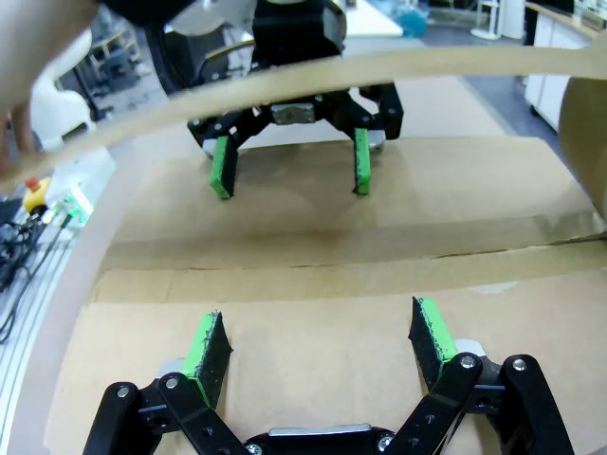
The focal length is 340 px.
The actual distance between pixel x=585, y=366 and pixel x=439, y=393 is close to 0.098 m.
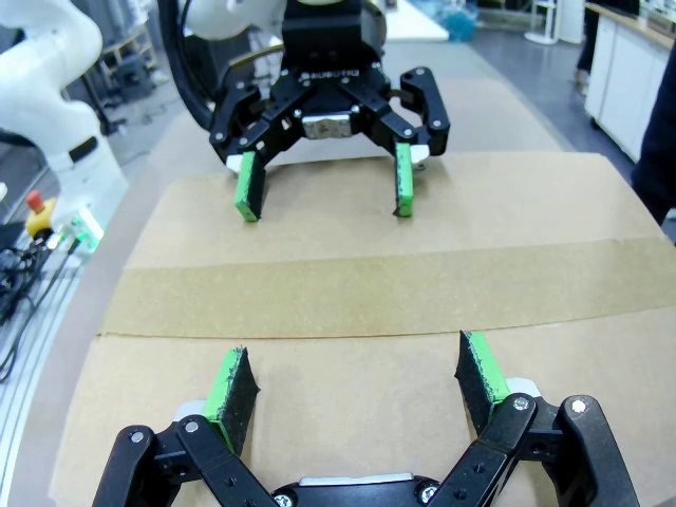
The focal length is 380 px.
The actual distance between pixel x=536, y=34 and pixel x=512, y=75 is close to 1.908 m.
